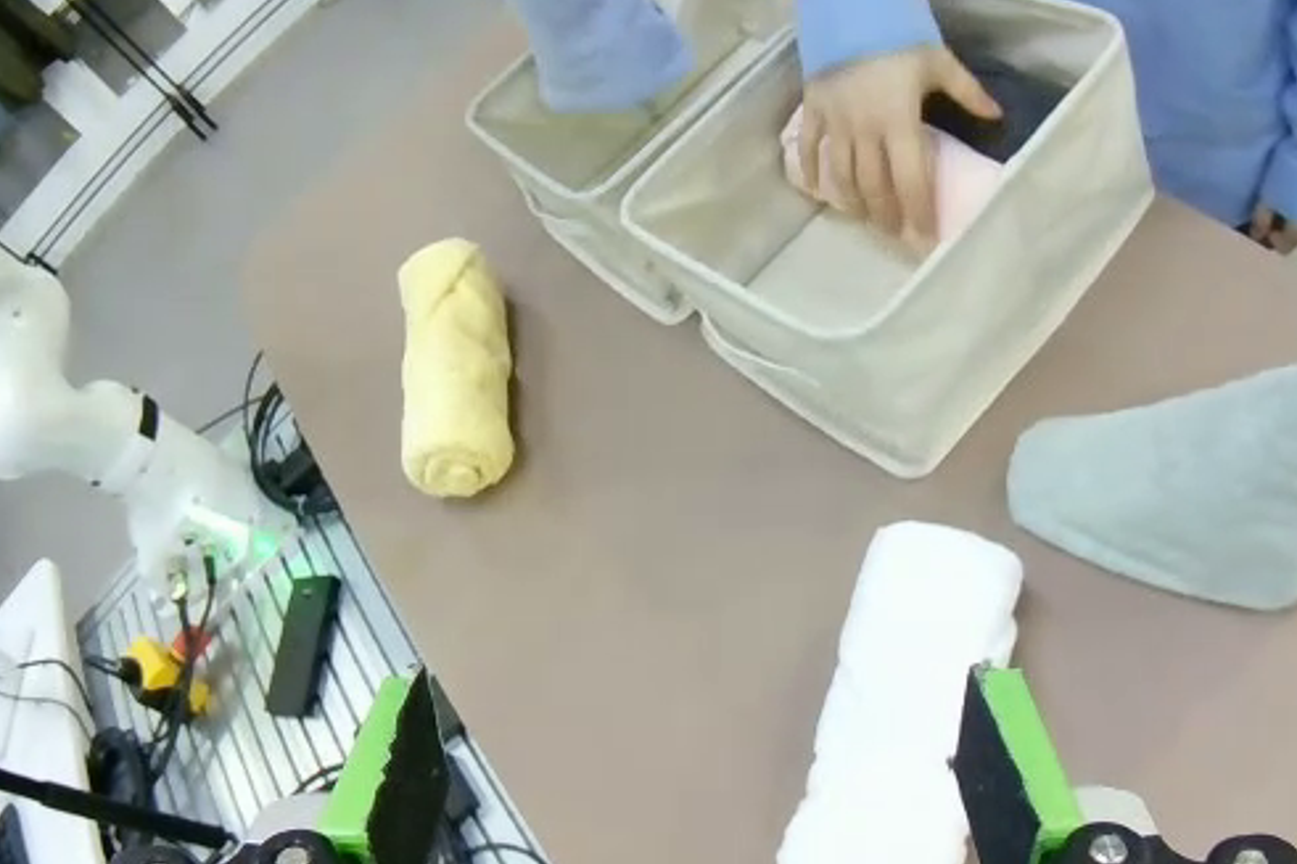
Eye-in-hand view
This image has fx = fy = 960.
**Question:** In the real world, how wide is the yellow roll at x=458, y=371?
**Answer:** 86 mm

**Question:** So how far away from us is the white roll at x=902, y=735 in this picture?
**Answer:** 434 mm

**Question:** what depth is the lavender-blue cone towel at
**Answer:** 578 mm

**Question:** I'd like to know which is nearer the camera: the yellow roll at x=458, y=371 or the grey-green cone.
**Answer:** The grey-green cone

